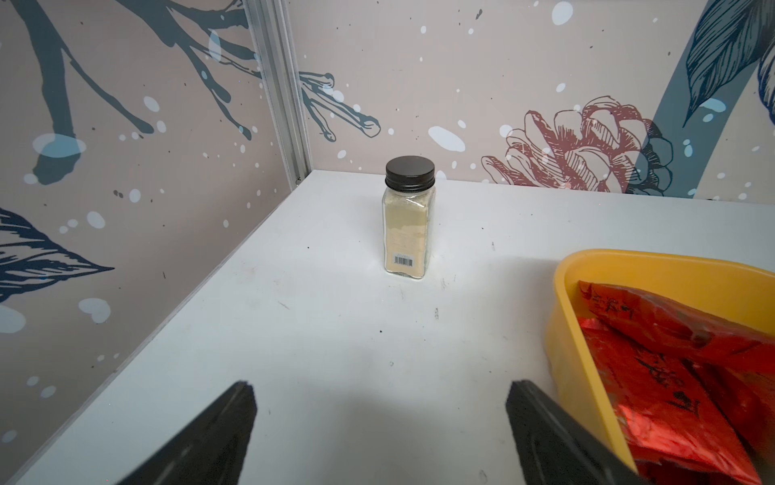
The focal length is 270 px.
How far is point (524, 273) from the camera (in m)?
0.274
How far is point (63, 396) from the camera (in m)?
0.233
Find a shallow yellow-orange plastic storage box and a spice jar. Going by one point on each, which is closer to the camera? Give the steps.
Shallow yellow-orange plastic storage box: at (700, 278), depth ≈ 18.8 cm
Spice jar: at (410, 192), depth ≈ 22.0 cm
Compare the depths: 18.8 < 22.0
Closer to the camera: shallow yellow-orange plastic storage box
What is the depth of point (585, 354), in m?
0.141
